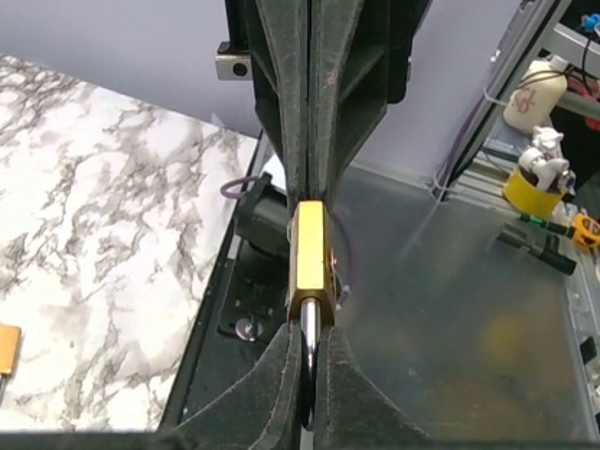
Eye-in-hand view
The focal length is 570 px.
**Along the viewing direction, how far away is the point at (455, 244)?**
Around 32.9 inches.

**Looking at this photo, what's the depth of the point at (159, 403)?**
It's 21.8 inches away.

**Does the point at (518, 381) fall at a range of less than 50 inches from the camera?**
yes

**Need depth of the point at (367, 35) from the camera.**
About 8.1 inches from the camera.

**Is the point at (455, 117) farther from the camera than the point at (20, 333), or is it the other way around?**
the point at (455, 117)

